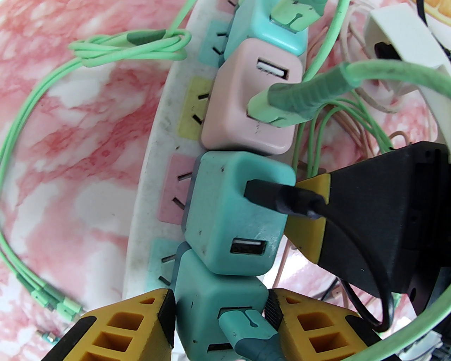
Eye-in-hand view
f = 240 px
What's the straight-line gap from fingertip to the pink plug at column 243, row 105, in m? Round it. 0.07 metres.
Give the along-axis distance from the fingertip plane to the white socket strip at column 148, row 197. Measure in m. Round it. 0.03 metres.
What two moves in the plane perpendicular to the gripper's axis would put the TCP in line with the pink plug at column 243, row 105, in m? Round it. To line the gripper up with the pink plug at column 243, row 105 in its own frame, it should move 0.01 metres to the right and 0.07 metres up.
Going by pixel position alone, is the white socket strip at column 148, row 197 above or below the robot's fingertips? In the shot, the white socket strip at column 148, row 197 is above the robot's fingertips.
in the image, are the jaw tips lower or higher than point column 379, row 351 The jaw tips are higher in the image.
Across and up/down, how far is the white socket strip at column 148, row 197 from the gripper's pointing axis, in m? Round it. Move the gripper 0.03 metres to the left and 0.03 metres up.
